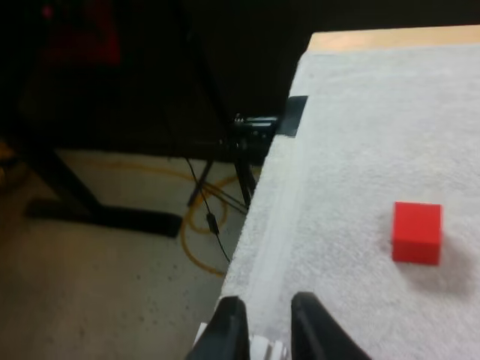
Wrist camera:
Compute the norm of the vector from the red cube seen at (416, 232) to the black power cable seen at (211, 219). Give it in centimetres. 91.1 cm
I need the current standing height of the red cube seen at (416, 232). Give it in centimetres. 4.0 cm
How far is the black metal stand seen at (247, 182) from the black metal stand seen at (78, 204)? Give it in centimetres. 63.9 cm
